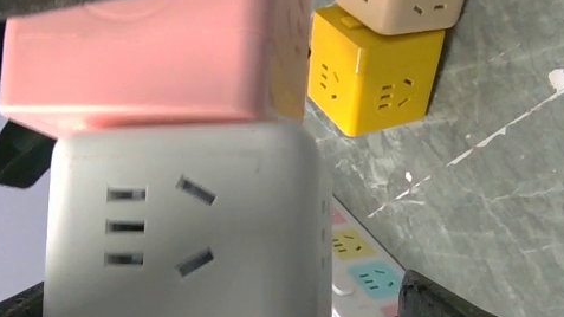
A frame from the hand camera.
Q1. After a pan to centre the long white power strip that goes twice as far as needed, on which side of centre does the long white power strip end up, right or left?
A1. left

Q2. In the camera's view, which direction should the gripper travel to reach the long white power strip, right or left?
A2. right

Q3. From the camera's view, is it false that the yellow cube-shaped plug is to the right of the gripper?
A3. no

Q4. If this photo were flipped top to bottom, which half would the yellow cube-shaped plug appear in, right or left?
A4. right

